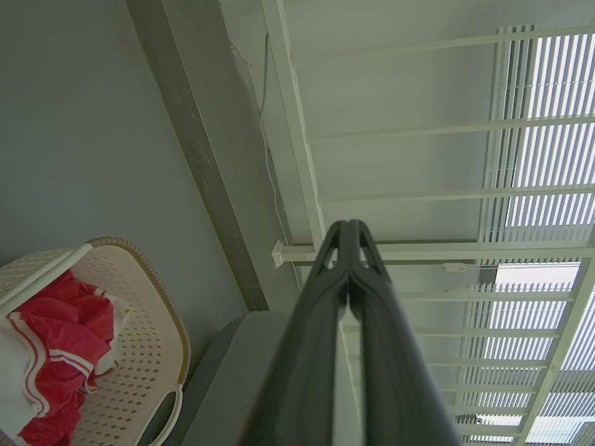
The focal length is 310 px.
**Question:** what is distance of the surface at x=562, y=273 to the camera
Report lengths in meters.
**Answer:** Maybe 0.905 m.

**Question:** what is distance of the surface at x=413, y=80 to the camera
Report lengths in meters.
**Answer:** Maybe 0.848 m.

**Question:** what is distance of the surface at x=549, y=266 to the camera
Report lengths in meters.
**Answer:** Maybe 0.904 m.

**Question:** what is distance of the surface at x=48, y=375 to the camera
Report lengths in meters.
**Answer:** Maybe 0.382 m.

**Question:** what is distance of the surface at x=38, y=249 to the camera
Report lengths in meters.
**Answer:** Maybe 0.451 m.

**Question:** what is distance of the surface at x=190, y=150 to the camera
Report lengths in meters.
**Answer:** Maybe 0.735 m.

